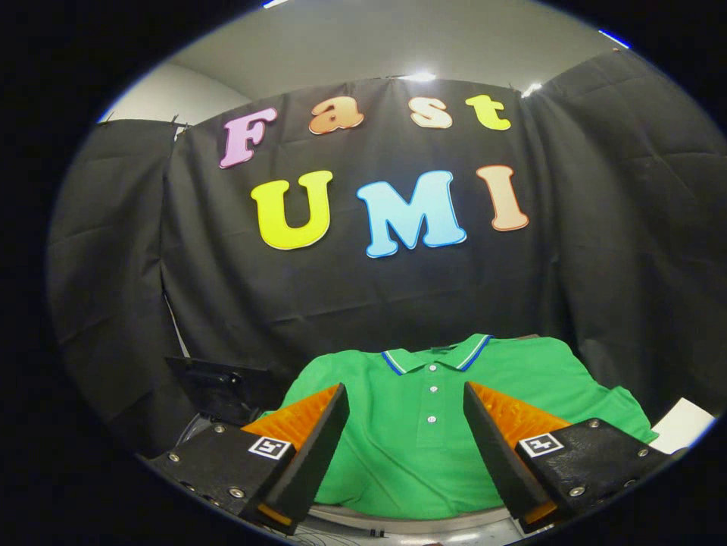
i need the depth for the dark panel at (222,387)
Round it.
40 centimeters
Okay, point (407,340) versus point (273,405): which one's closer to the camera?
Point (273,405)
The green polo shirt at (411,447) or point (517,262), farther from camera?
Point (517,262)
